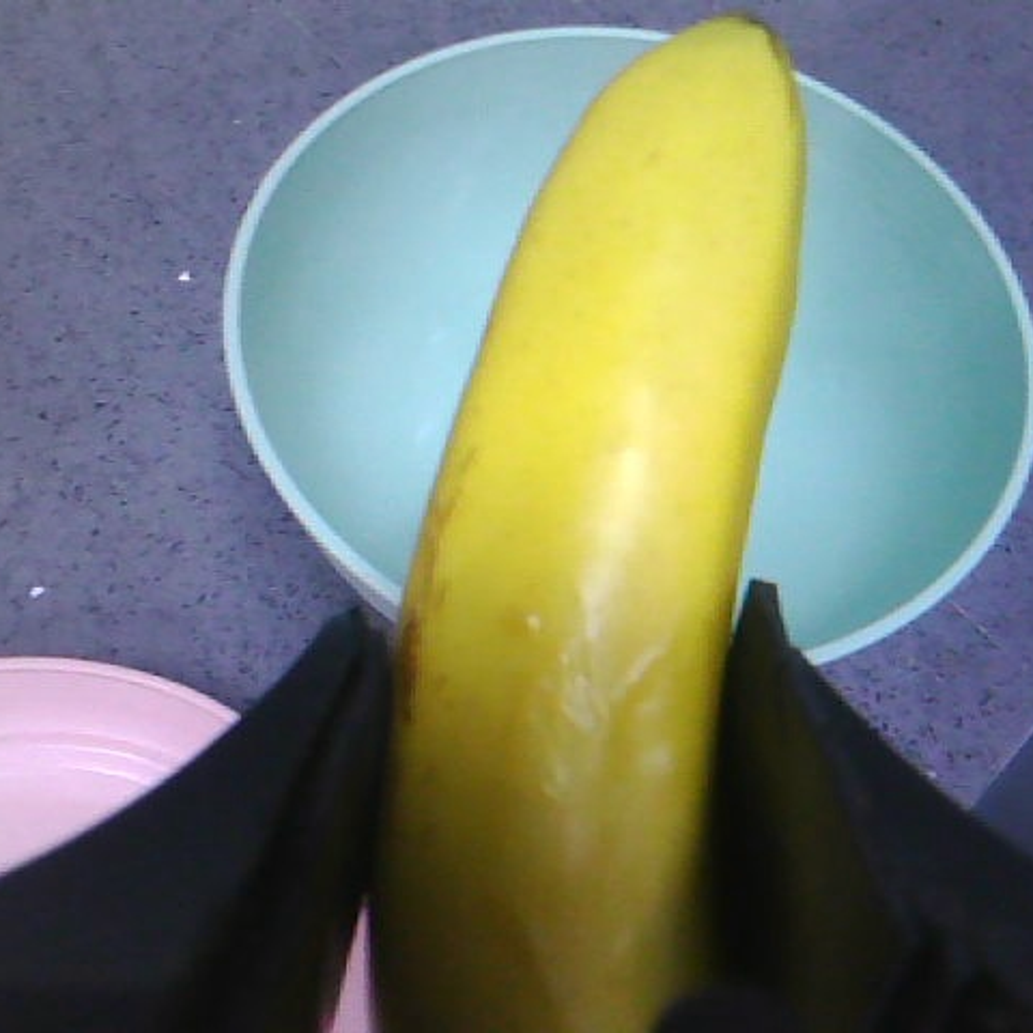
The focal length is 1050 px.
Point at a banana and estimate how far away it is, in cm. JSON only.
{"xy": [539, 902], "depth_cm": 10.0}
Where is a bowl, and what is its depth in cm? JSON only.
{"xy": [381, 227], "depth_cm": 30.7}
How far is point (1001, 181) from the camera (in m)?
0.438
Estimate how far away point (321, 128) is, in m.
0.273
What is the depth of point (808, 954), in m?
0.086
